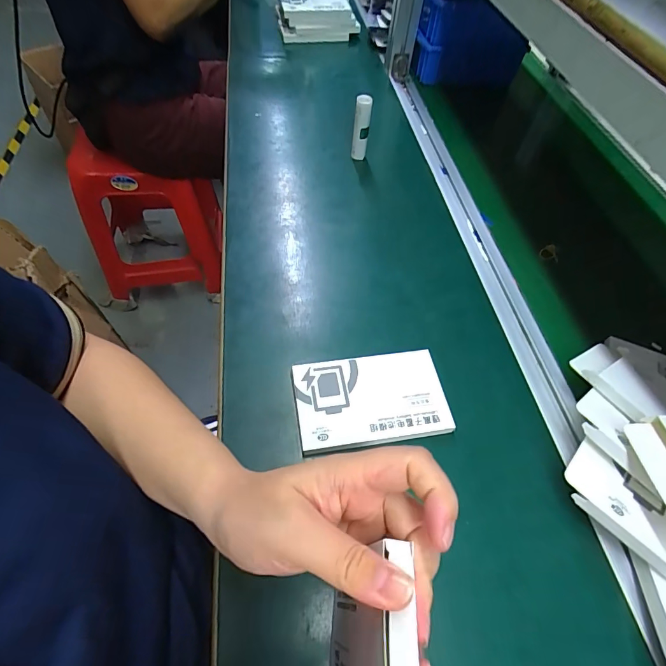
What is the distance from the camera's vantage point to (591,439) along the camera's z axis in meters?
0.315

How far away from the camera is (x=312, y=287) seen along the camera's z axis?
1.437 ft

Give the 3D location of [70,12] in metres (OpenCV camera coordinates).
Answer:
(-0.467, -0.569, 0.681)

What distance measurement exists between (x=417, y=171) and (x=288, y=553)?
0.546 m

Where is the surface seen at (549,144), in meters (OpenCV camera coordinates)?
(0.440, -0.385, 0.783)

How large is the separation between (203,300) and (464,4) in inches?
40.16

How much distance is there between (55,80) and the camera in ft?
4.424

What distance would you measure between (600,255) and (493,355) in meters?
0.576

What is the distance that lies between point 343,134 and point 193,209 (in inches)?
23.46

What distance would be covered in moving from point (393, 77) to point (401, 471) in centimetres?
74.0

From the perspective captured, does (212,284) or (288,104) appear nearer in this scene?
(288,104)

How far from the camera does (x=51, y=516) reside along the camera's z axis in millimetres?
197

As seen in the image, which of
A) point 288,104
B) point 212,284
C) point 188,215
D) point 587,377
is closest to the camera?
point 587,377

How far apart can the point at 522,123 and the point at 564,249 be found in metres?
0.296

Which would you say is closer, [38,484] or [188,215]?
[38,484]

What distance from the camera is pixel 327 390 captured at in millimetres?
351

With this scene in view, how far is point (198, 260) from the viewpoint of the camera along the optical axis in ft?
3.876

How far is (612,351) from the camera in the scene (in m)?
0.390

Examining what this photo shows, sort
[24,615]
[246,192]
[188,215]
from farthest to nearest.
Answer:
1. [188,215]
2. [246,192]
3. [24,615]

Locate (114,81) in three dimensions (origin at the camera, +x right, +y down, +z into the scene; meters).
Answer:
(-0.444, -0.511, 0.780)

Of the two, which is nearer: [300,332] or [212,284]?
[300,332]

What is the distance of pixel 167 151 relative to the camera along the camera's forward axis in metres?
0.863

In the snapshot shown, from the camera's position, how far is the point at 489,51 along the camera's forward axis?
0.646m
